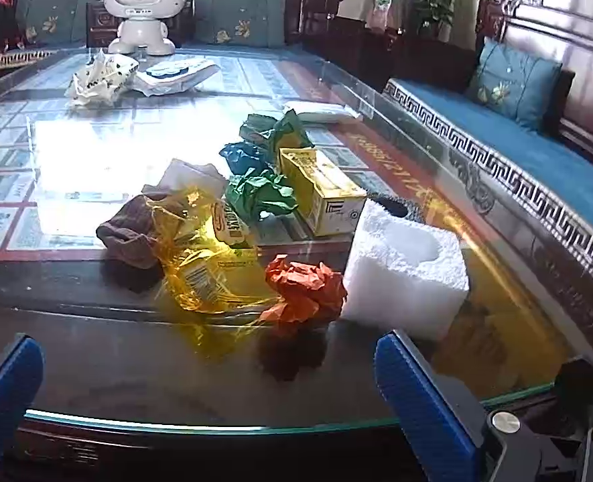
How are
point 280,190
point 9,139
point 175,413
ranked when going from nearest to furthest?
point 175,413, point 280,190, point 9,139

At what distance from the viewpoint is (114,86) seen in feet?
2.018

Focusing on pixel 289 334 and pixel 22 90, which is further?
pixel 22 90

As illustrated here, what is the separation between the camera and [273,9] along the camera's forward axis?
2036 mm

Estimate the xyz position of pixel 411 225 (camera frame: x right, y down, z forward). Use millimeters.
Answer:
(93, -11, 323)

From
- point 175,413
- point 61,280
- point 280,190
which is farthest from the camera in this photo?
point 280,190

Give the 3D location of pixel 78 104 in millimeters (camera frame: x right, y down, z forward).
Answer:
(-364, -234, 602)

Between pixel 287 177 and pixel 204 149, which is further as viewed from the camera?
pixel 204 149

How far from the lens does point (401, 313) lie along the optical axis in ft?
0.907

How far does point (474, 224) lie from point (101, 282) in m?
0.404

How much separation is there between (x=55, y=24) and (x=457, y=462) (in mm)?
2456

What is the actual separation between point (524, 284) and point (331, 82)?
0.825m

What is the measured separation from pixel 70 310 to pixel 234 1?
2.211 m

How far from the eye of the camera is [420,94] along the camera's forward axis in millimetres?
1570

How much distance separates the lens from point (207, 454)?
0.634ft

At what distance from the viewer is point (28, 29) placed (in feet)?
5.609

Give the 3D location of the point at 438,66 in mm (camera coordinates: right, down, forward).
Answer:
(711, -805, 1767)

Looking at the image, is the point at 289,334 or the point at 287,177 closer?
the point at 289,334

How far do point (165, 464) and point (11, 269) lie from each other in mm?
192

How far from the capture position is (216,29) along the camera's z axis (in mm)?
2010

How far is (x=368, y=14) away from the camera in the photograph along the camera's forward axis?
2.316m

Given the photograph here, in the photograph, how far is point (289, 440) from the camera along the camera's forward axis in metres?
0.204

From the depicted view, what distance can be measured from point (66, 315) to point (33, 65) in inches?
40.86
